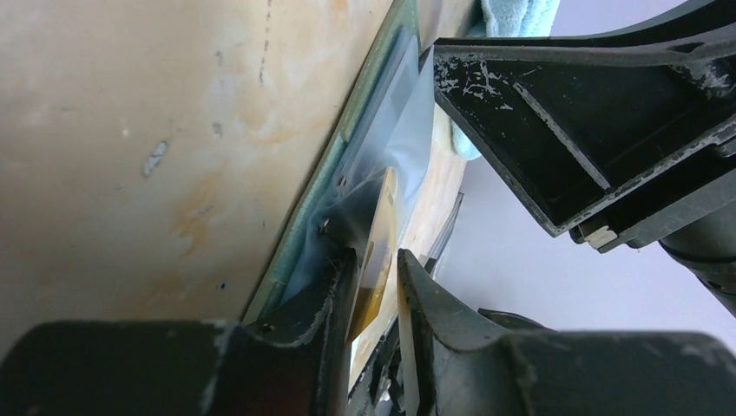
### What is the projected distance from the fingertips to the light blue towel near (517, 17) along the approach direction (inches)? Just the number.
7.5

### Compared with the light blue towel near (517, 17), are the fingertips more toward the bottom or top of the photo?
Bottom.

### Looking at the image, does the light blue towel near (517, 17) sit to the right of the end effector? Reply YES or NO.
YES.

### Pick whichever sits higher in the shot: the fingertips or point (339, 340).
The fingertips.

